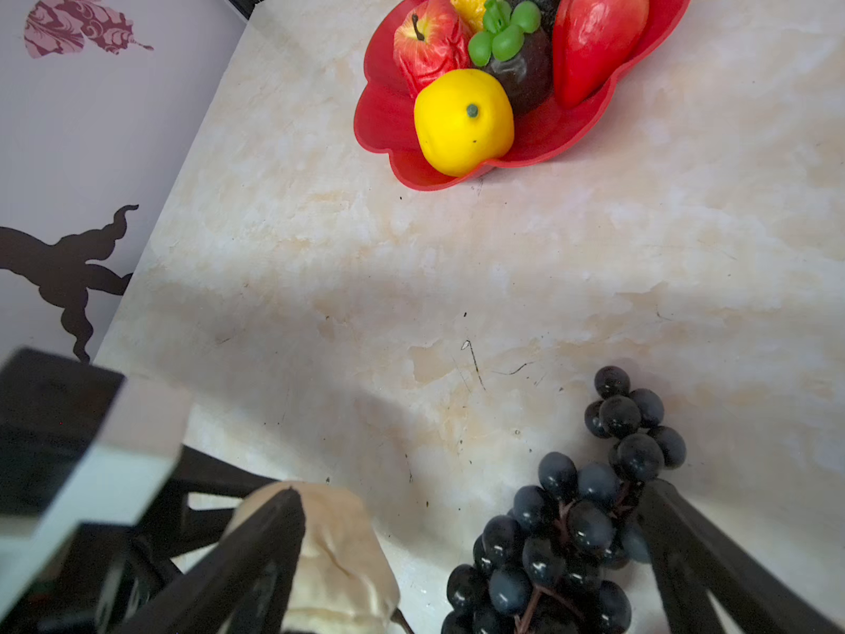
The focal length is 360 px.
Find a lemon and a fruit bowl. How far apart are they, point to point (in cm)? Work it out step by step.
Lemon: pixel (462, 106), depth: about 21.1 cm
Fruit bowl: pixel (381, 102), depth: about 30.8 cm
Gap in the image plane: about 9.0 cm
Depth gap = 30.8 - 21.1 = 9.7 cm
Straight-line distance = sqrt(gap in the image plane^2 + depth gap^2) = sqrt(9.0^2 + 9.7^2) = 13.2 cm
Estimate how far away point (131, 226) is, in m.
0.565
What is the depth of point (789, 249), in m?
0.185
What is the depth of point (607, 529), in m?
0.140
